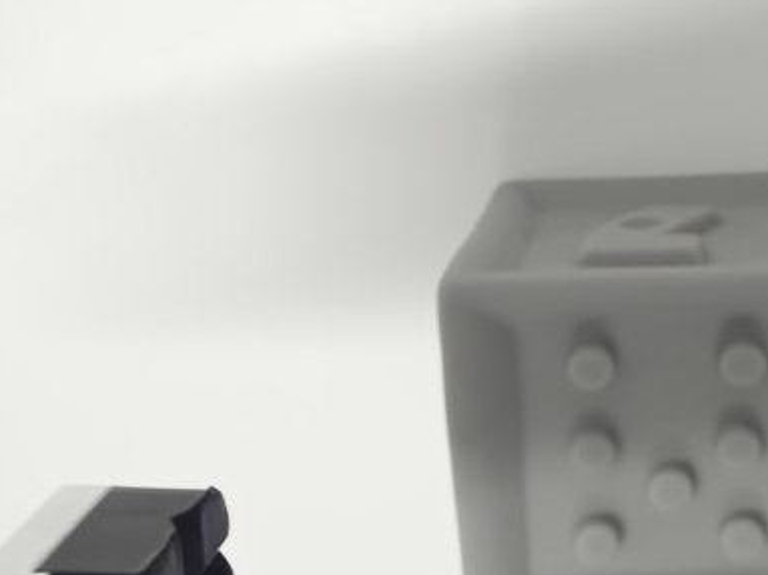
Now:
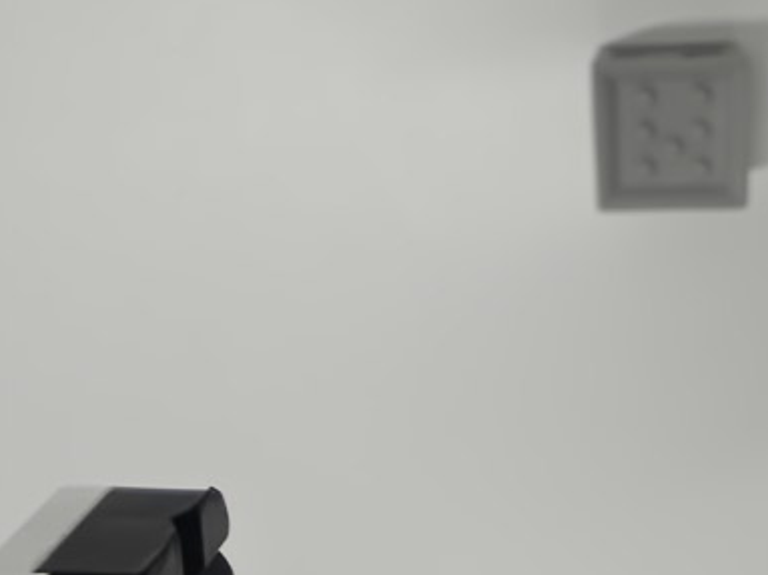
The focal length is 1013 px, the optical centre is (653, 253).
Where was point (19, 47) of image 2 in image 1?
out of view
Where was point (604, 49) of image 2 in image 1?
[510, 188]
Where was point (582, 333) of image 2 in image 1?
out of view
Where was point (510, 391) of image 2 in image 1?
out of view
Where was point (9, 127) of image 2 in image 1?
out of view
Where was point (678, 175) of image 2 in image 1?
[686, 554]
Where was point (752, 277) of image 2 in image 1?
out of view
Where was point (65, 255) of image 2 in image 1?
out of view
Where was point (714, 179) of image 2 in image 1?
out of view
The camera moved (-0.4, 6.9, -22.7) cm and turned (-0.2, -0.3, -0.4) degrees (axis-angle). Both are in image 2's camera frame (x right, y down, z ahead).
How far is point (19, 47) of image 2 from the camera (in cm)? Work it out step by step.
Same point in image 1: out of view, so can't triangulate
Depth by eye ≈ 40.5 cm
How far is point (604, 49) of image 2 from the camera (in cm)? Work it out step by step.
Same point in image 1: (510, 188)
Lens distortion: small
Without the rotation = (510, 188) rotated by (0.2, 0.3, 0.4) degrees = (516, 184)
Shift in y = 184 - 49 = 135 px
Pixels from centre = 184 - 253 = -69 px
Depth = (focal length * move down - pixels from centre * move ahead) / shift = (1013 * 6.9 - (-69) * (-22.7)) / 135 = (6989.7 - 1566.3) / 135 = 5423.4 / 135 = 40.2 cm
